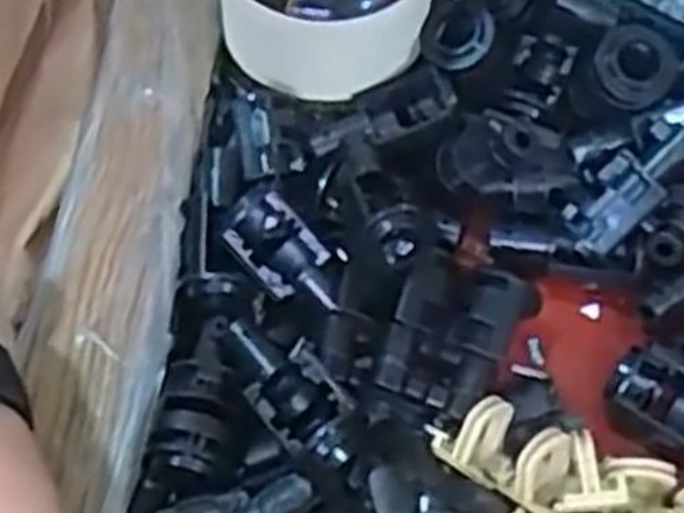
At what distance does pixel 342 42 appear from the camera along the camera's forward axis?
35.9 cm

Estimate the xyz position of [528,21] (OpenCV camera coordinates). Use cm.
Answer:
(7.1, -8.9, 39.5)

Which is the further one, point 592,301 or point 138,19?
point 138,19

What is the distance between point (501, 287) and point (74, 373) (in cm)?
14.0

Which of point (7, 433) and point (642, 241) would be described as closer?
point (7, 433)

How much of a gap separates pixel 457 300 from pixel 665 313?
7.4 centimetres

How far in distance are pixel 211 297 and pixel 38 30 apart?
61.8 centimetres

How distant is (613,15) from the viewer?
381 mm

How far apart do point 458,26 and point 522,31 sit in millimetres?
31

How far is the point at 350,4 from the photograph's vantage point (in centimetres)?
36.2

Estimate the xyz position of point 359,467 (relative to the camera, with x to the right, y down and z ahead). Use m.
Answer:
(0.005, 0.064, 0.326)

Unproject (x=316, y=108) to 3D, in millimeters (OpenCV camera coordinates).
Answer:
(-10, -55, 388)

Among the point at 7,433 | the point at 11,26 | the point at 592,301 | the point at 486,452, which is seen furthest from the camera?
the point at 11,26

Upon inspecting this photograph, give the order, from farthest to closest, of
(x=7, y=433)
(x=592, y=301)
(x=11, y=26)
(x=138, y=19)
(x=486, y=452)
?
(x=11, y=26)
(x=138, y=19)
(x=592, y=301)
(x=486, y=452)
(x=7, y=433)

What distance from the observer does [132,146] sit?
0.387 metres

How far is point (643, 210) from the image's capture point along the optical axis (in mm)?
345

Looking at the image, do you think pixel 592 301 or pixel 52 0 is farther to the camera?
pixel 52 0

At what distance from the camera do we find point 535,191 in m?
0.377

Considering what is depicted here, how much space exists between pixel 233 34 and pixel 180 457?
0.511ft

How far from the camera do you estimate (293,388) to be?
0.335 metres

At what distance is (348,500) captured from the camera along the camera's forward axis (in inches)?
12.71

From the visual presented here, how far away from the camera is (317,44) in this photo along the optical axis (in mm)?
360

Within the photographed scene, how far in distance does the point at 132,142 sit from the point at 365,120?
8.7 cm
